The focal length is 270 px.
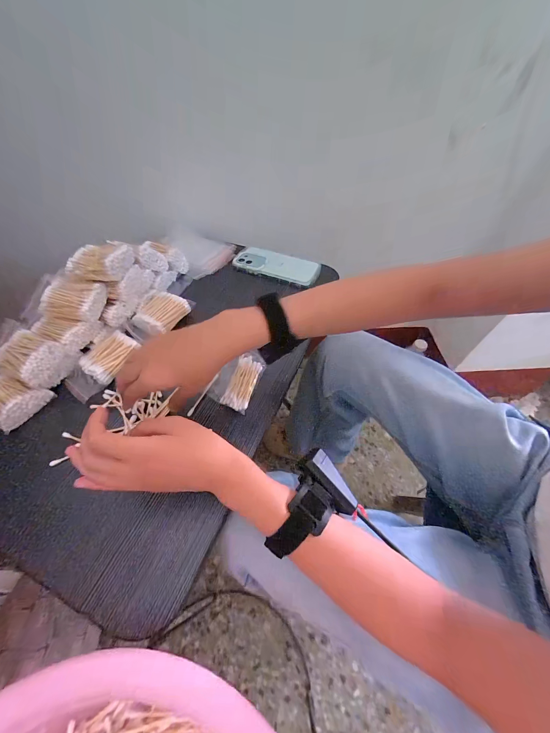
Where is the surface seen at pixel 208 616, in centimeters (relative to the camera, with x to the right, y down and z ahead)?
(-15.1, 57.1, 60.4)

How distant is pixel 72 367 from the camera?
0.370m

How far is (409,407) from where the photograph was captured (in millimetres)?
399

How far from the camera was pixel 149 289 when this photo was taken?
0.442 meters

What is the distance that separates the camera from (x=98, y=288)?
36.5cm

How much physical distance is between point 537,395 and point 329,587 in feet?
3.574

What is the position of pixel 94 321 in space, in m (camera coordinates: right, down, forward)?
(-0.248, -0.062, 0.364)

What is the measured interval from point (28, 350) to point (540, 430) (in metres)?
0.679

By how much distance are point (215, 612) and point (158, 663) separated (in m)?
0.535

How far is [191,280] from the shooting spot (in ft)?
1.631

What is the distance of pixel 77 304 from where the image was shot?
1.170 ft

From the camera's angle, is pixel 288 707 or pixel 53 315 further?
pixel 288 707

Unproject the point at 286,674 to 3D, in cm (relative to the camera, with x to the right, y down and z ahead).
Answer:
(2.4, 64.5, 55.4)

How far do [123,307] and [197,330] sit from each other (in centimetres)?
22.1

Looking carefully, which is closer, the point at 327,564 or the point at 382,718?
the point at 327,564

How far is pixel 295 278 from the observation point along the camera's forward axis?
48.7cm

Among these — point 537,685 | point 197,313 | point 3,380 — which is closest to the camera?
point 537,685

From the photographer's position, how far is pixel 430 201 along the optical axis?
49.9 centimetres

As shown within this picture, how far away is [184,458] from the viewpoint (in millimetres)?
228

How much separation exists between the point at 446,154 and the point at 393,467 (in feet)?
2.425

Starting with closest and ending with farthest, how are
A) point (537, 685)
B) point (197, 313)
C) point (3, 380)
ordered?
point (537, 685) → point (3, 380) → point (197, 313)

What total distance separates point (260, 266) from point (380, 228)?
0.265 meters

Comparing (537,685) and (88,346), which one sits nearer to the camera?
(537,685)
